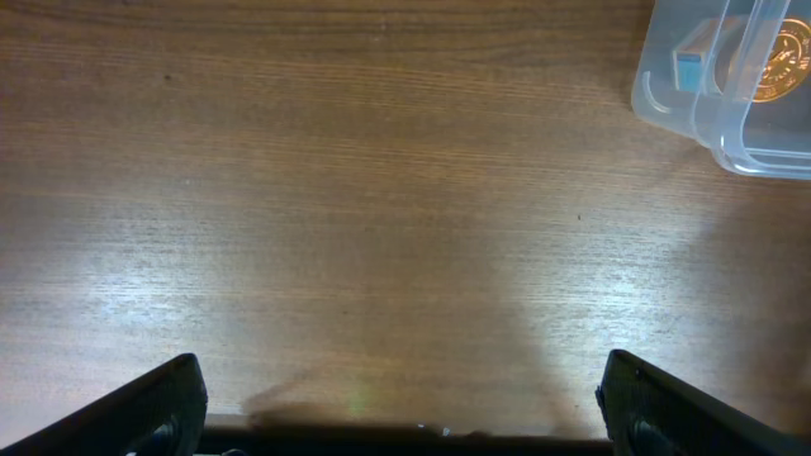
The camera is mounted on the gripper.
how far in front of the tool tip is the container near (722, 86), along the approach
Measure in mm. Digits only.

103

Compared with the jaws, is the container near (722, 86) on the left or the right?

right

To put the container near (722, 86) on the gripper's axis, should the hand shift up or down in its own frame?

up

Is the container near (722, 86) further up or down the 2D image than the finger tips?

up

